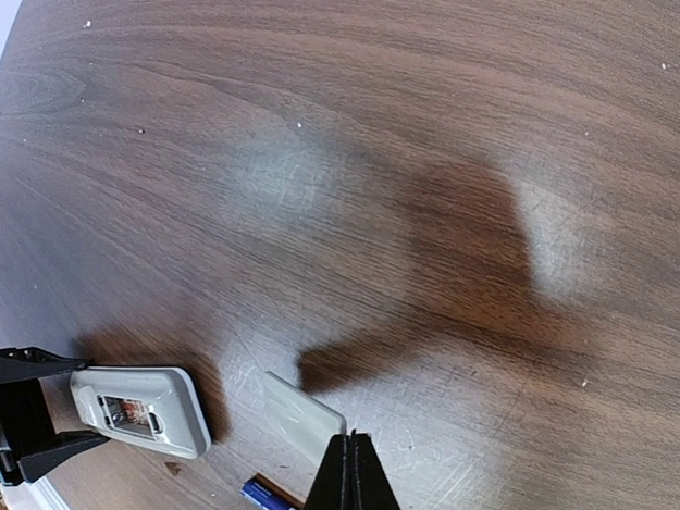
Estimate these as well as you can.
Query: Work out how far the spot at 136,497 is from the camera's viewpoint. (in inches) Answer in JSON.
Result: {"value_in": 8.5}
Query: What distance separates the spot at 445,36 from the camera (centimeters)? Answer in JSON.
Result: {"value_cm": 12.1}
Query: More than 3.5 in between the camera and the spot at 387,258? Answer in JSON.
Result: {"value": true}
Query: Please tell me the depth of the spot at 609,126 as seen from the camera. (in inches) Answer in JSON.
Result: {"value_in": 3.9}
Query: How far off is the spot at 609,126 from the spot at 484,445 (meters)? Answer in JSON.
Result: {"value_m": 0.127}
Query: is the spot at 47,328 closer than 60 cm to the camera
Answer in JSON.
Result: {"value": true}
